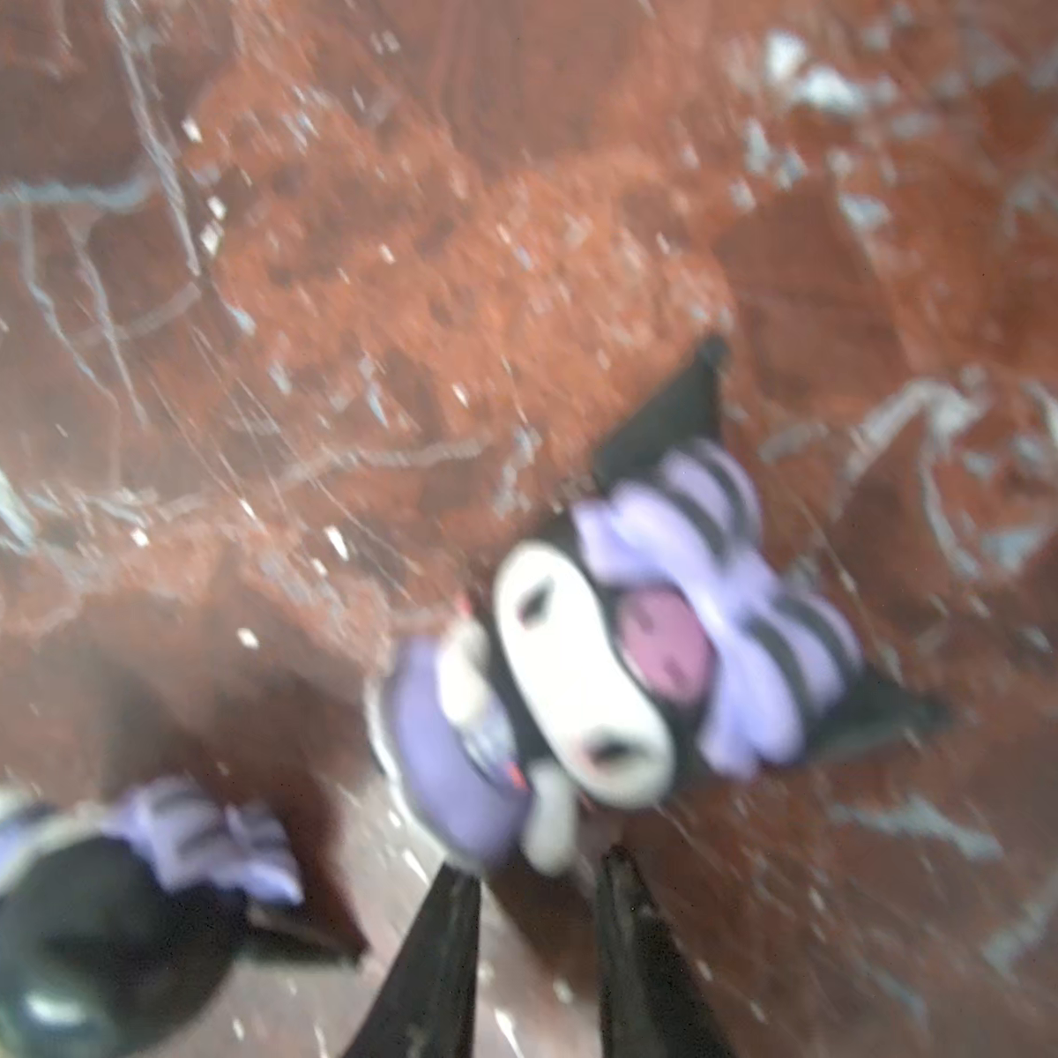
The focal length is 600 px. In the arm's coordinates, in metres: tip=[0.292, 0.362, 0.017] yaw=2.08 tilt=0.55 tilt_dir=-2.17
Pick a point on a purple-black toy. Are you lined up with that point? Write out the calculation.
Purple-black toy: at (644, 666)
Going straight down, the gripper lands at: (534, 854)
Gap right in the image ~ 0.020 m
Gap up in the image ~ 0.037 m
Image right, in the arm's axes = (cos(yaw), sin(yaw)) = (cos(2.08), sin(2.08)) = (-0.487, 0.873)
Image up, in the arm's axes = (-sin(yaw), cos(yaw)) = (-0.873, -0.487)
Move = gap right * image right + gap up * image up = 0.020 * (-0.487, 0.873) + 0.037 * (-0.873, -0.487) = (-0.042, -0.001) m
New position = tip + move = (0.292, 0.362) + (-0.042, -0.001) = (0.250, 0.361) m
Length of the move = sqrt((-0.042)**2 + (-0.001)**2) = 0.042 m
Lined up (within 0.02 m)? 0.042 >= 0.02, so no
